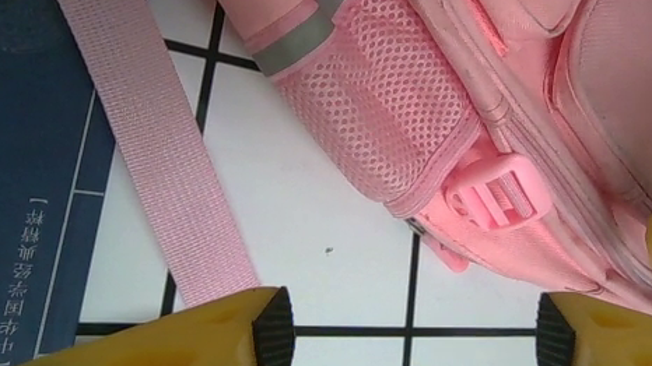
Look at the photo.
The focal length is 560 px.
I need the approach-axis distance from the fingertips to the pink strap at pixel (136, 99). 0.104 meters more.
Measure the sideways offset of the pink strap at pixel (136, 99) from the jaws. Maybe 0.095 meters left.
